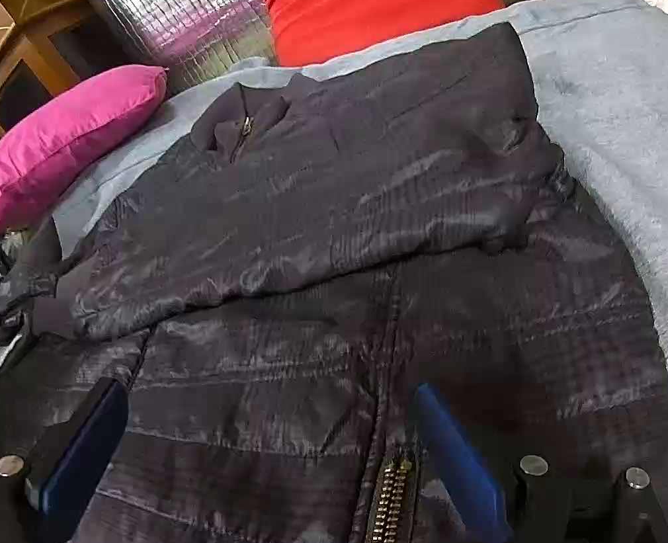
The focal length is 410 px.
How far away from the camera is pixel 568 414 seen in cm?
10.4

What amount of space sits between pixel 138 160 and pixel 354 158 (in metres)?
0.418

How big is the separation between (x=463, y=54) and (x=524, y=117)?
10.2cm

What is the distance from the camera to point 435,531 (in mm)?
99

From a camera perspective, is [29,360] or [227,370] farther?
[29,360]

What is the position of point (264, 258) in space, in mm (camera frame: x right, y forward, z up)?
(-38, 222, 7)

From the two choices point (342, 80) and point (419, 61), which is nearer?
point (419, 61)

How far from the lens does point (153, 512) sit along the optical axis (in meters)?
0.137

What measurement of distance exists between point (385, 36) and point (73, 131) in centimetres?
50.1

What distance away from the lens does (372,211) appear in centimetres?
20.2

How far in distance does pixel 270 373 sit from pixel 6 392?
0.951 ft

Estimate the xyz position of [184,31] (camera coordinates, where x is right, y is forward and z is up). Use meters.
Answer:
(-0.344, 0.825, 0.592)

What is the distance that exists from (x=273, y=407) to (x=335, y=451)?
0.116ft

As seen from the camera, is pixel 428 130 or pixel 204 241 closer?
pixel 428 130

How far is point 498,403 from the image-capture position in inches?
4.73

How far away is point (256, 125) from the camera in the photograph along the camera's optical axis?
0.401 meters

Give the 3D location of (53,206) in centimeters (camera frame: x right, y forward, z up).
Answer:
(-47.8, 57.6, 11.4)

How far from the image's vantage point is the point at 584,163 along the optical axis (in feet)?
0.630

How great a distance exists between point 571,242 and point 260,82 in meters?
0.506

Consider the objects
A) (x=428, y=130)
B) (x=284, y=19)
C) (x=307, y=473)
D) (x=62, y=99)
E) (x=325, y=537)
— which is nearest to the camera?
(x=325, y=537)

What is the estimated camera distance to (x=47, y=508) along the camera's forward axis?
5.4 centimetres

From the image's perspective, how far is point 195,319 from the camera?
227mm

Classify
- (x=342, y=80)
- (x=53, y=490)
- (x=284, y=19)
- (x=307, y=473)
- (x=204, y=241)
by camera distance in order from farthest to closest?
(x=284, y=19)
(x=342, y=80)
(x=204, y=241)
(x=307, y=473)
(x=53, y=490)
